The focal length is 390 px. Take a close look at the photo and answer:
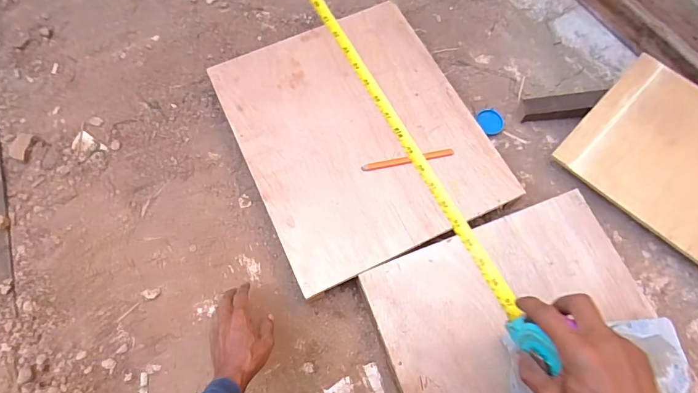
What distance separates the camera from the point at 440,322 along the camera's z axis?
0.580m

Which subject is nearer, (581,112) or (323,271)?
(323,271)

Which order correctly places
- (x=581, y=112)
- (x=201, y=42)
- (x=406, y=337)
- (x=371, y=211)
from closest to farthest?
1. (x=406, y=337)
2. (x=371, y=211)
3. (x=581, y=112)
4. (x=201, y=42)

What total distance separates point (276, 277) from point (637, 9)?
2.904ft

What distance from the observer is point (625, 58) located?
826mm

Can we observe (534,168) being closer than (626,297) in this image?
No

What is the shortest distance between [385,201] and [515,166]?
28.2cm

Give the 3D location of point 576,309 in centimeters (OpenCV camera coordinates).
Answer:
(21.0, 10.5, 34.9)

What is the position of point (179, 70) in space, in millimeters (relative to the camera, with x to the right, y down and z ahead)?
(-355, -264, 837)

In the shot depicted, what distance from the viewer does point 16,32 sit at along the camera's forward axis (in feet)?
2.962

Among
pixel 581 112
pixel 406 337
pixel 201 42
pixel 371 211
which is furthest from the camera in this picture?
pixel 201 42

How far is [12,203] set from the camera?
72.9cm

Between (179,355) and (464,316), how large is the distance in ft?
1.507

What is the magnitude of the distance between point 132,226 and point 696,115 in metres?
0.998

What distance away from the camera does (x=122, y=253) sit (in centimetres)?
68.8

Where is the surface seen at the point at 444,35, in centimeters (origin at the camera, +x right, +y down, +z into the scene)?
(21.1, -35.2, 86.0)

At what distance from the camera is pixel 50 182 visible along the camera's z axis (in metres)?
0.746

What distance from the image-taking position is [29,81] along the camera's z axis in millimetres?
838

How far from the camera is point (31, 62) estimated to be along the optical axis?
0.865m

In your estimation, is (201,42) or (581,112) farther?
(201,42)

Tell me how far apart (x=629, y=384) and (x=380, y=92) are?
37.6 cm

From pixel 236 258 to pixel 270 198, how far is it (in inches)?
5.07

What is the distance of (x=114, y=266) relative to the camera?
2.232 ft
